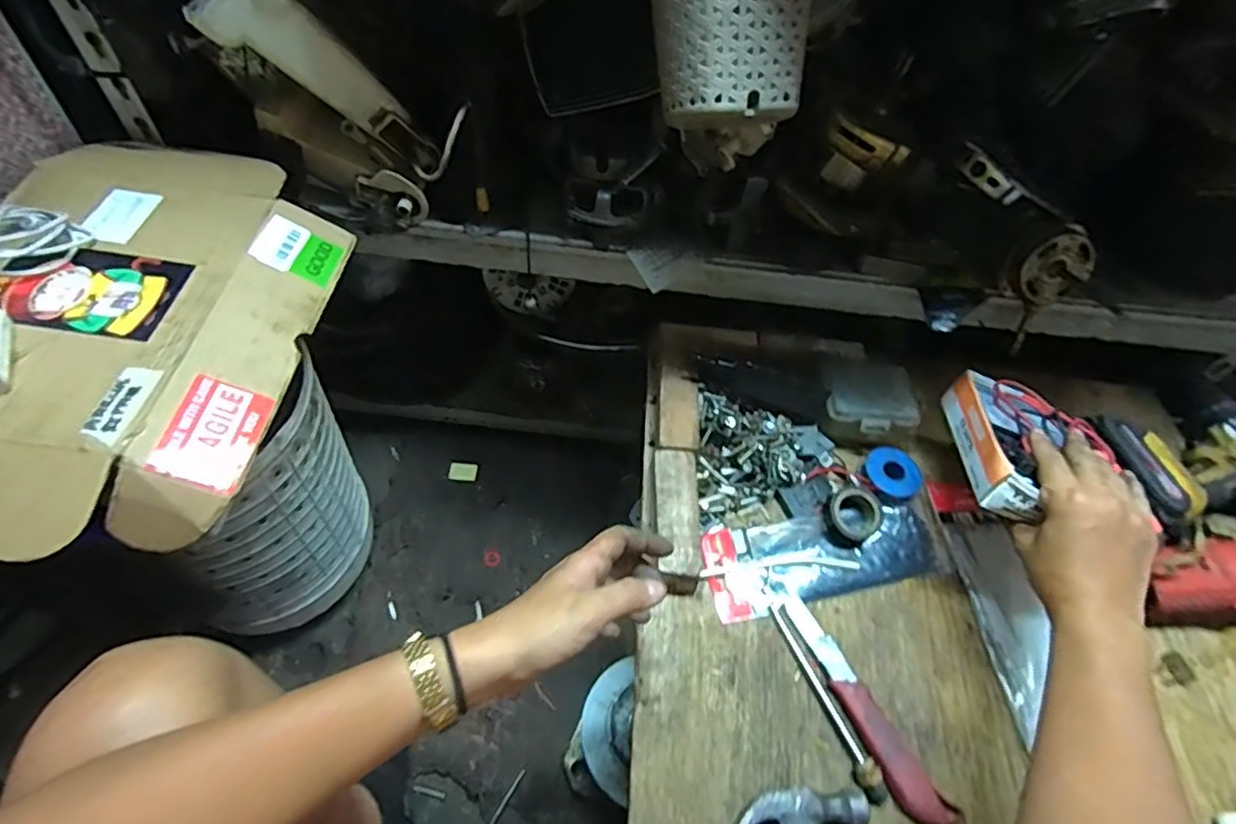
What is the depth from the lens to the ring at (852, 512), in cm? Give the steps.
Edges: (852, 484), (852, 548)
Real span across the line of sight: about 6.0 cm
Span in the image = 548 - 484 = 64 px
Focal length: about 640 px
Depth = focal length * real span / span in the image = 640 * 6.0 / 64 = 60.0 cm
